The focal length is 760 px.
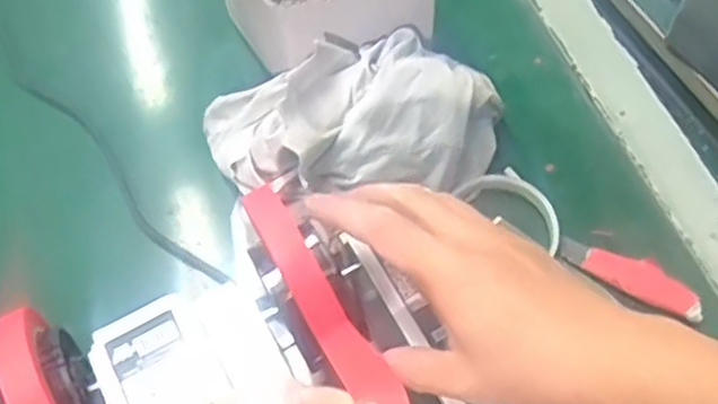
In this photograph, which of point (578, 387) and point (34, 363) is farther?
point (34, 363)

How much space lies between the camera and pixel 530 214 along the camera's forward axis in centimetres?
54.5

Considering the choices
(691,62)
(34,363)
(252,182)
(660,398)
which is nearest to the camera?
(660,398)

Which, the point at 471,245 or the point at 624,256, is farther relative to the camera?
the point at 624,256

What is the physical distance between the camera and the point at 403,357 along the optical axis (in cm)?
31.6

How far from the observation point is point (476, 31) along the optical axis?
62.8 cm

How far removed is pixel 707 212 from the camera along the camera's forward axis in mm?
532

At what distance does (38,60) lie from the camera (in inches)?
25.09

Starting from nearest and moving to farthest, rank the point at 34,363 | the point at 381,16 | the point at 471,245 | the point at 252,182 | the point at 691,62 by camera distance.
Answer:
the point at 471,245 < the point at 34,363 < the point at 252,182 < the point at 381,16 < the point at 691,62

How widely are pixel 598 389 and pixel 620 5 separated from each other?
1.571 feet

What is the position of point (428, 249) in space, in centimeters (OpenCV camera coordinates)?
(2.7, 1.9, 29.8)

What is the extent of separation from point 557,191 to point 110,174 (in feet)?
1.092

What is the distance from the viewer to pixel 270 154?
49.8cm

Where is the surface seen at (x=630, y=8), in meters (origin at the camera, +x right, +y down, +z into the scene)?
(0.234, -0.167, 0.654)

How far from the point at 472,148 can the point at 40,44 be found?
383mm

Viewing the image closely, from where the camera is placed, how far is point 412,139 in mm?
507

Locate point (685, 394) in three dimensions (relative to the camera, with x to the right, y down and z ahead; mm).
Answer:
(111, 65, 257)

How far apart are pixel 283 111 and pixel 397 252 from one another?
0.208 metres

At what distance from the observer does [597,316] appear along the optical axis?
27.6cm

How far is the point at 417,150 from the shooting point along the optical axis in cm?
51.0

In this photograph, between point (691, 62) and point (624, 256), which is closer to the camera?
point (624, 256)

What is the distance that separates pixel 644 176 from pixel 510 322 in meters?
0.316

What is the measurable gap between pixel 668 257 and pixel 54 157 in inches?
17.77
